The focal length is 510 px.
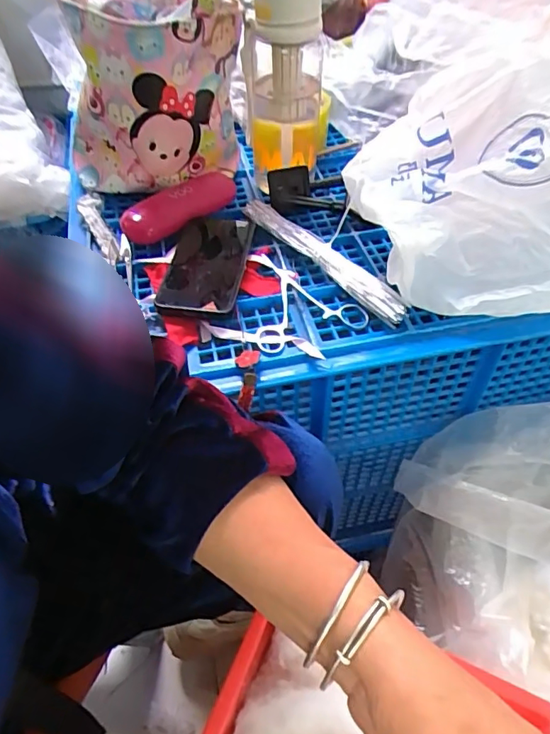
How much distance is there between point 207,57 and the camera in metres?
0.547

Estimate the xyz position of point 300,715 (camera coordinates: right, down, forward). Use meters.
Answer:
(0.019, 0.265, 0.377)

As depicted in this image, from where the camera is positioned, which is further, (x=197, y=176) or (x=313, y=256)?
(x=197, y=176)

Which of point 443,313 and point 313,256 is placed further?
point 313,256

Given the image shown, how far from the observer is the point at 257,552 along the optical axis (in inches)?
11.59

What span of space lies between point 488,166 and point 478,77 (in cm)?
8.5

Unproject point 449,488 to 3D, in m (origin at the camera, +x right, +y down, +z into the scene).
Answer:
(0.174, 0.123, 0.511)

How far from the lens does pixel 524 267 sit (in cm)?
47.9

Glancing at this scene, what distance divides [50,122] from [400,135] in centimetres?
80.6

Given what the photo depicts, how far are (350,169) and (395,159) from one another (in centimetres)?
4.6

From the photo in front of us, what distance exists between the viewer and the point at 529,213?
1.518 ft

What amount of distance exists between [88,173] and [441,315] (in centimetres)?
45.5

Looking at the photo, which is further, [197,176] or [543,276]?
[197,176]

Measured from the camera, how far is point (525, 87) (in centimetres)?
44.9

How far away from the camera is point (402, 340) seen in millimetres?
483

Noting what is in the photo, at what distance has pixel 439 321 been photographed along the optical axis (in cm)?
49.3

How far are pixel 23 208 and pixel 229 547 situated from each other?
2.618 feet

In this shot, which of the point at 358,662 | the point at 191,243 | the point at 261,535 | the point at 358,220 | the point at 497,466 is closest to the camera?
the point at 358,662

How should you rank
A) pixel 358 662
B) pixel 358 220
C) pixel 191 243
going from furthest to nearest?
pixel 191 243 > pixel 358 220 > pixel 358 662

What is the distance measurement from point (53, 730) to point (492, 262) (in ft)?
1.906

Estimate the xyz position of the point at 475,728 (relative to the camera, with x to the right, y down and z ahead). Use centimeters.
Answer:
(8.6, 15.6, 21.6)

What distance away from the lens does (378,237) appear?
60.0cm

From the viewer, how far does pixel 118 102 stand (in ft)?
1.776
